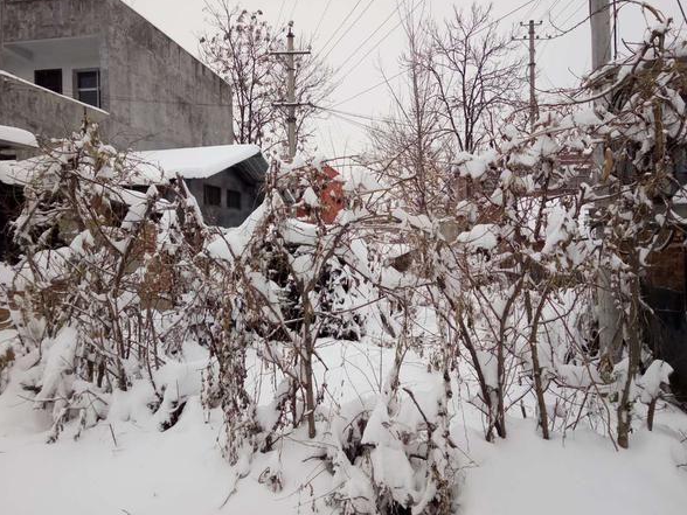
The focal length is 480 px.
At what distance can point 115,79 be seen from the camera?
45.3 feet

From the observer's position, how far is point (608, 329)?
14.7 ft

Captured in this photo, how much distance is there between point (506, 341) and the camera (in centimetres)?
285

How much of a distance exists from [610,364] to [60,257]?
4035mm

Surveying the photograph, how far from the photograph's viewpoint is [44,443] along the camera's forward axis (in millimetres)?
3155

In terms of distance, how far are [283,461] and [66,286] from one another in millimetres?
2180

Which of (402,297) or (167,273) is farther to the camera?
(167,273)

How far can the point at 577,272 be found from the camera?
260cm

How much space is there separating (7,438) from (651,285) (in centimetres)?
549

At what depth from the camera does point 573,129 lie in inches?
98.8

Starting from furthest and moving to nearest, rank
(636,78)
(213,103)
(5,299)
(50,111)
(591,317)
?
(213,103) > (50,111) > (591,317) > (5,299) > (636,78)

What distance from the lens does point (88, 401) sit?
10.7 ft

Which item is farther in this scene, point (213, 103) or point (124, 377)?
point (213, 103)

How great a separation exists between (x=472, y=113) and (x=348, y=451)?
16.9 meters

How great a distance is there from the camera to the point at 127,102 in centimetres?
1432

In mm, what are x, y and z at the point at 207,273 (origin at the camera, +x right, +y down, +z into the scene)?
(-918, 110, 3216)

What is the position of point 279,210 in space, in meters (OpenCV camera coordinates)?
(-0.37, -0.27, 2.76)

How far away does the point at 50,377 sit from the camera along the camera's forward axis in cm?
321

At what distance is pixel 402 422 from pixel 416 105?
12.1 meters

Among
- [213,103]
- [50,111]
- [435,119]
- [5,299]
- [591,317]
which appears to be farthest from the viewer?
[213,103]

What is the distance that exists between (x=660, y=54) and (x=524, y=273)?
1287 millimetres

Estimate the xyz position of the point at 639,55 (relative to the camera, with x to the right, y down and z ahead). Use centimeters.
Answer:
(152, -104, 249)

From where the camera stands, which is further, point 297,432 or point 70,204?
point 70,204
